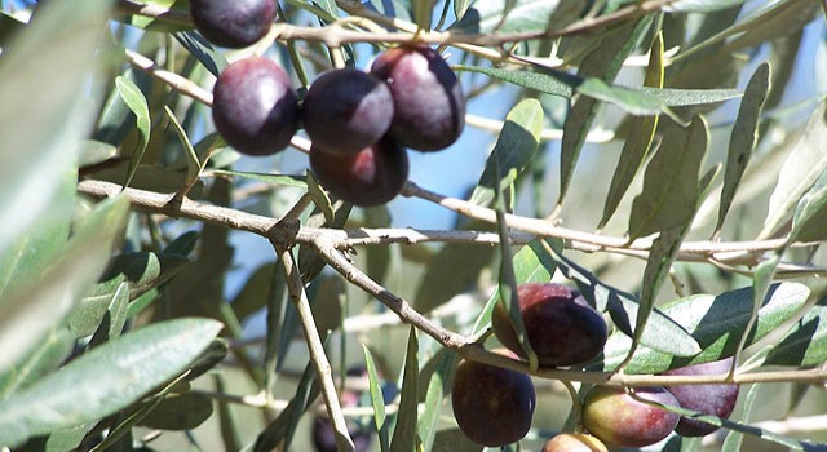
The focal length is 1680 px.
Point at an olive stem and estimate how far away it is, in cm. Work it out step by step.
Pixel: (575, 406)
Edge pixels: (567, 380), (582, 431)
Size in pixels = sqrt((582 - 567)^2 + (431 - 380)^2) = 53 px
True size ≈ 1.1 cm
Distance = focal length * true size / size in pixels = 1680 * 1.1 / 53 = 34.9 cm
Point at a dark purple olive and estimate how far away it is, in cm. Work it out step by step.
Pixel: (553, 324)
Edge pixels: (495, 309), (606, 337)
Size in pixels = sqrt((606 - 495)^2 + (337 - 309)^2) = 114 px
True size ≈ 2.1 cm
Distance = focal length * true size / size in pixels = 1680 * 2.1 / 114 = 30.9 cm
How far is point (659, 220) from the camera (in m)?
0.309
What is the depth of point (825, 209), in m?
0.323
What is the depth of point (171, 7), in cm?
31.4
